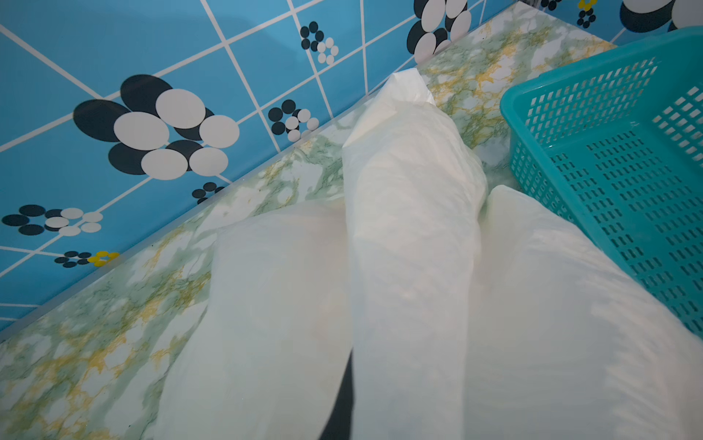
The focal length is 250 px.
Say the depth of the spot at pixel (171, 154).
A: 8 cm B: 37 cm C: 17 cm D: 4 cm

B

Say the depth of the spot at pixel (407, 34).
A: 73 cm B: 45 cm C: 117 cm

B

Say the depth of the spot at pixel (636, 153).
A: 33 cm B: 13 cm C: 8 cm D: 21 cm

A

